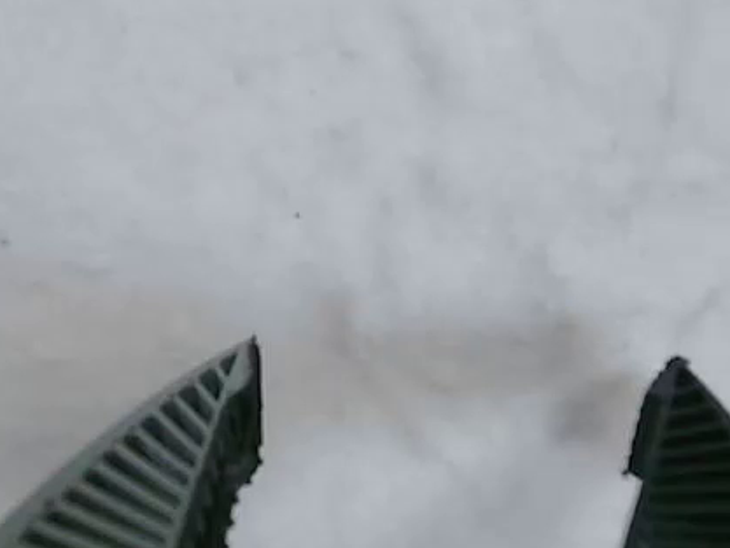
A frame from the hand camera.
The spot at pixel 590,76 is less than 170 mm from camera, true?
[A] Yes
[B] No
A
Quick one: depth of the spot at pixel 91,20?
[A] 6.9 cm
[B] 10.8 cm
B
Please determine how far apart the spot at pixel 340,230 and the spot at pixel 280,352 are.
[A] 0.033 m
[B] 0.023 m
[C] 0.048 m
B
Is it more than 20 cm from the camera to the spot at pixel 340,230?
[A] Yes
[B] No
B
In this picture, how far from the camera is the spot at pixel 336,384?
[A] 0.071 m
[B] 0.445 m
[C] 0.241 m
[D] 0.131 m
D
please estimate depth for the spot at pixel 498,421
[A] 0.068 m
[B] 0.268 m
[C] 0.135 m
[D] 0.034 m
C
